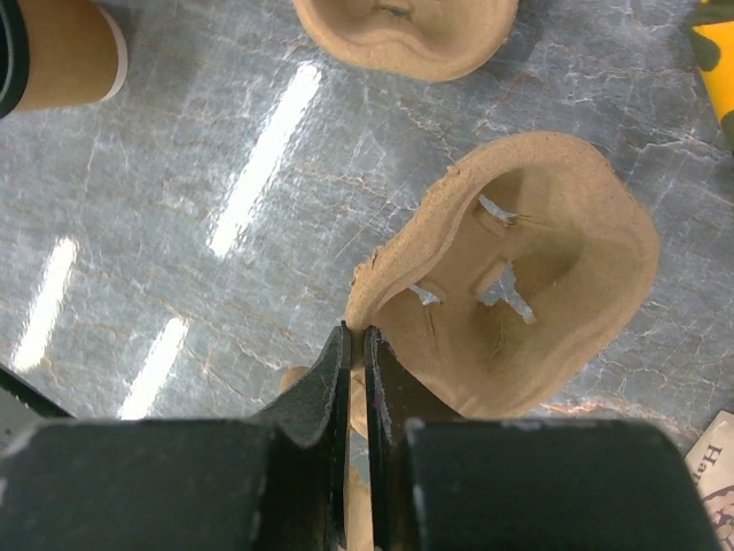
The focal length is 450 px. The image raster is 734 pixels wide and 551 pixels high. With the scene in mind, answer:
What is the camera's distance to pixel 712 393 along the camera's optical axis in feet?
0.904

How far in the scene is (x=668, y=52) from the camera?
22.8 centimetres

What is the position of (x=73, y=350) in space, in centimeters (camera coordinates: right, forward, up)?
(-25.3, 38.6, -6.4)

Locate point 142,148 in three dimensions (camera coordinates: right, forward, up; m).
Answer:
(-0.156, 0.312, 0.090)

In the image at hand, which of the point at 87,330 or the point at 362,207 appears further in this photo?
the point at 87,330

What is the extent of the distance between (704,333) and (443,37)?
0.755 ft

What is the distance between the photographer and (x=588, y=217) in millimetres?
143

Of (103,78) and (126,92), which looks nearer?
(103,78)

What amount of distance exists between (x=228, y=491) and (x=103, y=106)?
1.160ft

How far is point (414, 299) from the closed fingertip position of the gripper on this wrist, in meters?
0.031

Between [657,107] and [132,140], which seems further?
[132,140]

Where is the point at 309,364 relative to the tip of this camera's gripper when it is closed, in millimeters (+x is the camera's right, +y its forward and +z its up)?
(-40, 187, -45)

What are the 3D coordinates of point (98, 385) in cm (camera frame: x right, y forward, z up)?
(-23.6, 39.2, -9.6)

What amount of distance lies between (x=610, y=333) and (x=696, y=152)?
14.0 centimetres

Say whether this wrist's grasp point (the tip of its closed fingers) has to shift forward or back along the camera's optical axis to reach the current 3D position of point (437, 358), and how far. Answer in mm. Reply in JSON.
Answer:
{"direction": "forward", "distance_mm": 24}

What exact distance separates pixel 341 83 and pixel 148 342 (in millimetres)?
254

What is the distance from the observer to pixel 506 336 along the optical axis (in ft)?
0.610

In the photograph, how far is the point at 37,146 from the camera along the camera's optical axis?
0.331 metres

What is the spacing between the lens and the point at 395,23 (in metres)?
0.230

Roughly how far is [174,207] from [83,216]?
82 mm

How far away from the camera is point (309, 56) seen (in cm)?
26.8

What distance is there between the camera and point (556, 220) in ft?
0.506

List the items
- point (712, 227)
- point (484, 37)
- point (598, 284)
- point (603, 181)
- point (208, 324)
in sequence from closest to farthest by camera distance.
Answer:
point (603, 181), point (598, 284), point (484, 37), point (712, 227), point (208, 324)

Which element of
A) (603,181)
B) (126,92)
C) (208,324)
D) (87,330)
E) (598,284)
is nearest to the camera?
(603,181)

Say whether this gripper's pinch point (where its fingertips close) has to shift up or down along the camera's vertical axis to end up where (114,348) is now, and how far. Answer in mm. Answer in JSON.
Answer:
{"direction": "down", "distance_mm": 40}

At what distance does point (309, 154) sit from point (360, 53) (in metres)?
0.082

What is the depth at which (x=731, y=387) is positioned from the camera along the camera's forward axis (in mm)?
272
